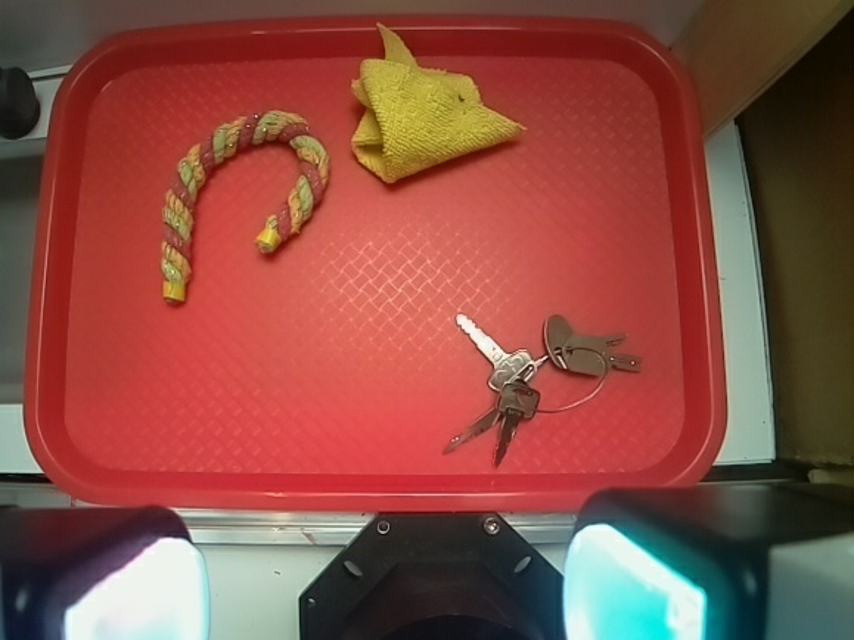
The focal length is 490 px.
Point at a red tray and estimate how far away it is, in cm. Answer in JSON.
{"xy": [362, 472], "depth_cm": 28.3}
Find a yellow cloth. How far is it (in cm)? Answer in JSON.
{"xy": [421, 112], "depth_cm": 27.7}
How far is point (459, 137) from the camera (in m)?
0.28
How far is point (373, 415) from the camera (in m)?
0.28
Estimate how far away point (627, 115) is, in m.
0.30
